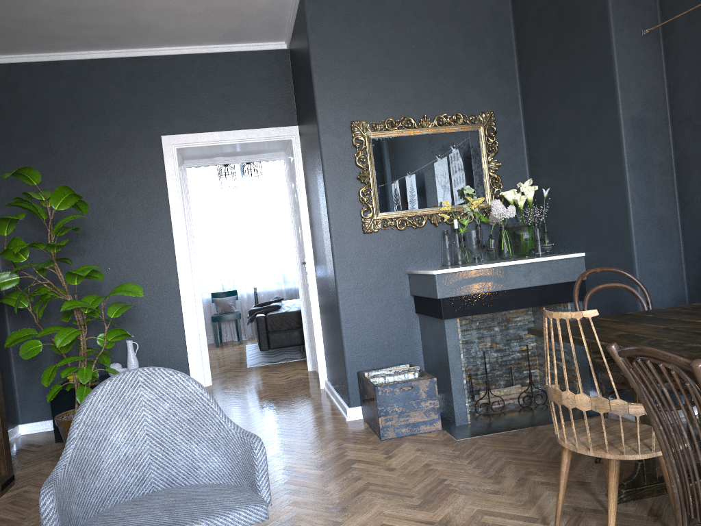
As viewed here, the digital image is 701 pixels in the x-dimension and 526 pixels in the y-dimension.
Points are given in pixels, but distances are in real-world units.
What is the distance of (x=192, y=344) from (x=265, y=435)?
1.37 m

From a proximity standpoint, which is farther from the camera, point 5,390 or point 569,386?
point 5,390

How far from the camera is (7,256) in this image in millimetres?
3671

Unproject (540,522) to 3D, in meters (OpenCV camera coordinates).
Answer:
(0.74, 0.97, 2.37)

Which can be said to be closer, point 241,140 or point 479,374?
point 479,374

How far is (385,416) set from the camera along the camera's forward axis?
11.9 ft

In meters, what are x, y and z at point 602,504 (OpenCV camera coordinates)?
(1.02, 0.94, 2.46)

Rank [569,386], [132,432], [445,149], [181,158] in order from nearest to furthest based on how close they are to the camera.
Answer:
1. [132,432]
2. [569,386]
3. [445,149]
4. [181,158]

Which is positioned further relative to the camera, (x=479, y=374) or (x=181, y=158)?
(x=181, y=158)

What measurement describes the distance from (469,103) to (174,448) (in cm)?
323

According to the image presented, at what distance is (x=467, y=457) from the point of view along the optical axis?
10.4 feet

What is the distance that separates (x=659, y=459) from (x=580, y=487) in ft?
2.10

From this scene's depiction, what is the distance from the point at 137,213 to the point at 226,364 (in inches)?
110

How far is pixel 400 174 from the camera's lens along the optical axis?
4.21m

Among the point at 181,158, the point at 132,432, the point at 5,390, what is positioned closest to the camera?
the point at 132,432

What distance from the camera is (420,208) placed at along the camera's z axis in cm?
424

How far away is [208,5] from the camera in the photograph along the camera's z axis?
4.32 meters

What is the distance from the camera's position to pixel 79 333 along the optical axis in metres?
3.77

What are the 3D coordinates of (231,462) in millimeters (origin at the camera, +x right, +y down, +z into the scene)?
(-397, 630, 2015)

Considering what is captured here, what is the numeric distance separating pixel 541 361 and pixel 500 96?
192 centimetres

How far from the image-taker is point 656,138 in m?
3.36

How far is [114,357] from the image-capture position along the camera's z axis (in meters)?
4.98

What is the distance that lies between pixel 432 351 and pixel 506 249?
2.73 feet
